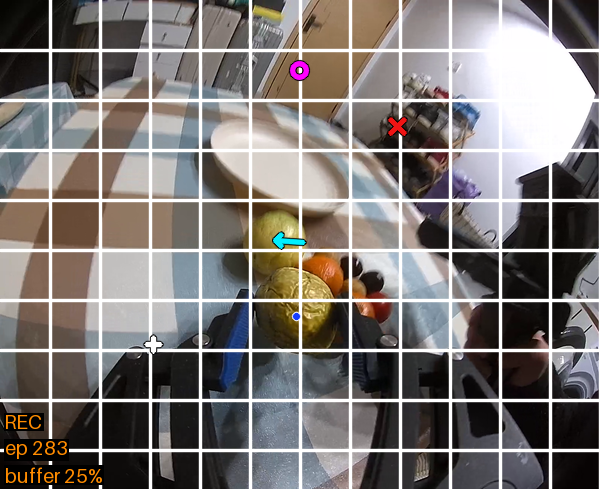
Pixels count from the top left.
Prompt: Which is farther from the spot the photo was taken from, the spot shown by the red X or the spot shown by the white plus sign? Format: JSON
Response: {"answer": "spot shown by the red X"}

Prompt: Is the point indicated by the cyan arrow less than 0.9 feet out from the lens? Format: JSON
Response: {"answer": true}

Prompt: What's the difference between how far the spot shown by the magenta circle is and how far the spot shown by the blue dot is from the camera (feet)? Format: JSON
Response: {"answer_ft": 7.0}

